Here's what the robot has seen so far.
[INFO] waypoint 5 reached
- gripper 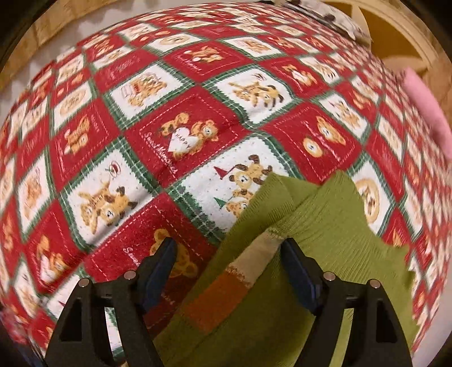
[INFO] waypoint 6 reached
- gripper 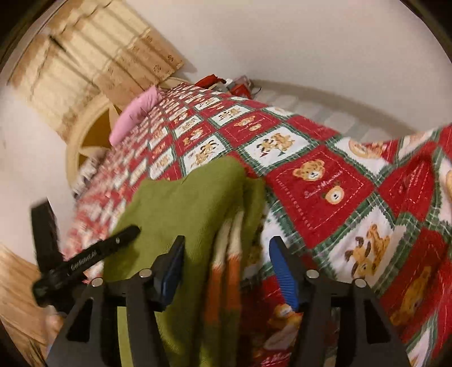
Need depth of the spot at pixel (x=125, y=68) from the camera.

43.8 inches

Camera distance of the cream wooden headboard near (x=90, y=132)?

52.1 inches

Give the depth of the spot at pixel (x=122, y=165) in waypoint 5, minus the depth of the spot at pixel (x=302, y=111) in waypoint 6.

-41.4 inches

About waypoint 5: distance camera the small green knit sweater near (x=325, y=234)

4.2 inches

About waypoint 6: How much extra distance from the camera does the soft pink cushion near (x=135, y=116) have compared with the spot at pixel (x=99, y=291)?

40.1 inches

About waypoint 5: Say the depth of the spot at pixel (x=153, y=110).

5.9 inches

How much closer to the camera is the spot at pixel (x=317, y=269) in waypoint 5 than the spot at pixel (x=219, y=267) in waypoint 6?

1.9 inches

